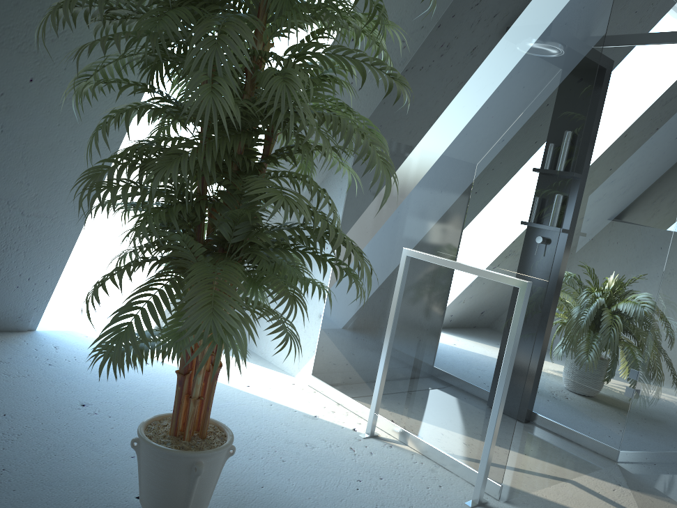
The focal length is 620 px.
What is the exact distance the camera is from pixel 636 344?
302 centimetres

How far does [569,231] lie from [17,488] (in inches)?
107

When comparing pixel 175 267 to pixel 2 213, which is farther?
pixel 2 213

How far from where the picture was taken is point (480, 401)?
248cm

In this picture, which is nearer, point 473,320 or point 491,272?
point 491,272

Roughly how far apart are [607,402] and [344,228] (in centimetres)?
159

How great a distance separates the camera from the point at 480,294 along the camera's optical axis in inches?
99.3

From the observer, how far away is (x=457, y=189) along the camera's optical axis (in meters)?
2.65

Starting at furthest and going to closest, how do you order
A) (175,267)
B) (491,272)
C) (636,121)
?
(636,121), (491,272), (175,267)

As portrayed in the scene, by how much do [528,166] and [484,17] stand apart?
708 millimetres

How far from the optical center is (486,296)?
8.20ft

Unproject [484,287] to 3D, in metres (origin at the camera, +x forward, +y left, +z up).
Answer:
(2.51, -0.59, -0.14)

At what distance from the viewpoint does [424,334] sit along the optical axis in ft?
8.94

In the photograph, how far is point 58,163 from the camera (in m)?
2.58

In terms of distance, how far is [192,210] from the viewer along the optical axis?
1.73 metres

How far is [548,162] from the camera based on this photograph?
2335 mm

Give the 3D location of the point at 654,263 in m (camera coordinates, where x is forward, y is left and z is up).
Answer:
(2.98, -1.53, -0.04)

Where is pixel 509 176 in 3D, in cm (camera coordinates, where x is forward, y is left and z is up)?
(246, -68, 31)

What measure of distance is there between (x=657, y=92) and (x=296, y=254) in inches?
91.6

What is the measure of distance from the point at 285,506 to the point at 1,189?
172 cm

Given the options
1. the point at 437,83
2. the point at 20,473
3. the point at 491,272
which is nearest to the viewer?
the point at 20,473

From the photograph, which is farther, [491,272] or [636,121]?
[636,121]

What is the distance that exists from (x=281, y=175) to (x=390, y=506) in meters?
1.24
